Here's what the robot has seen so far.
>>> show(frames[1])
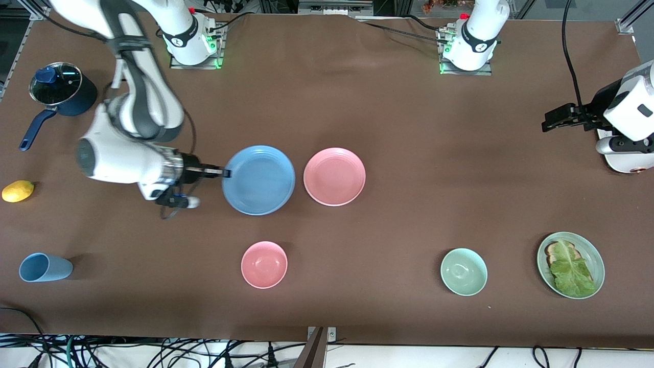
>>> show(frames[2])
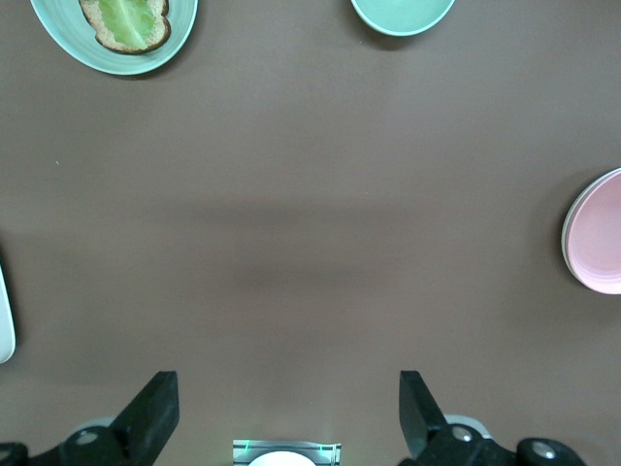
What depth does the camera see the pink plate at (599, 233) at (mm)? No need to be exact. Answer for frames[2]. approx. 566 mm
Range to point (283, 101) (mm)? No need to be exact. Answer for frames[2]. approx. 506 mm
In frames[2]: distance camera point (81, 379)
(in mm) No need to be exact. approx. 628 mm
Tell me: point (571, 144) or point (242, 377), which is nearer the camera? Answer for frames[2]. point (571, 144)
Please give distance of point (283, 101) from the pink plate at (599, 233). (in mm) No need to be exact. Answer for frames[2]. approx. 510 mm
